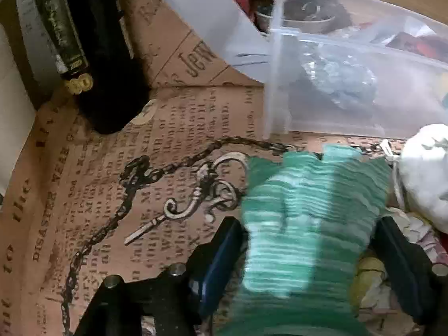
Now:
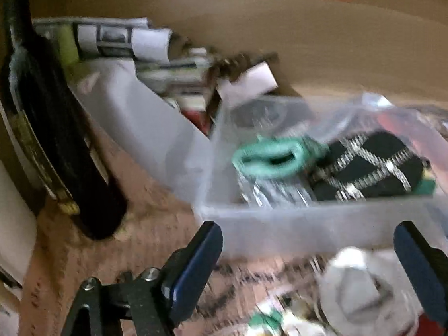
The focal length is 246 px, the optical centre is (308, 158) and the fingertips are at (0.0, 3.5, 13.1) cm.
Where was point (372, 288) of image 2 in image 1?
out of view
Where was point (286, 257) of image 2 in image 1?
[351, 138]
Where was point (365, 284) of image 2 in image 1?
out of view
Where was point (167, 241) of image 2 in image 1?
[199, 121]
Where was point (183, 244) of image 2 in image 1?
[220, 125]
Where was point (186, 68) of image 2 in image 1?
out of view
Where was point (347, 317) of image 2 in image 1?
[437, 197]
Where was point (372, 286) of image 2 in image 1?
out of view
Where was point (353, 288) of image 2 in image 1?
[443, 165]
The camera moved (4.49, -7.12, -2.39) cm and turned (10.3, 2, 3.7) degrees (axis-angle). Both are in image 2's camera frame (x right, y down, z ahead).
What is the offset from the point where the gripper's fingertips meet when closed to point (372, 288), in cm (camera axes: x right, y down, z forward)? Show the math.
Match in image 1: out of view, so can't triangulate
Depth by eye ≈ 15.2 cm
Right of the camera ≈ 4.6 cm
Down from the camera ≈ 9.2 cm
Offset = (right, down, depth) − fingertips = (4.6, 9.2, 15.2) − (0.0, 3.5, 13.1) = (4.6, 5.7, 2.1) cm
Would the fingertips close on that exact spot? no
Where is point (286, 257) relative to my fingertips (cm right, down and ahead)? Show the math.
Match in image 1: (351, 138)
Lens distortion: too large to triangulate
Depth by eye ≈ 20.3 cm
Right of the camera ≈ -1.9 cm
Down from the camera ≈ 8.6 cm
Offset = (right, down, depth) − fingertips = (-1.9, 8.6, 20.3) − (0.0, 3.5, 13.1) = (-1.9, 5.1, 7.2) cm
Would the fingertips close on that exact spot? no
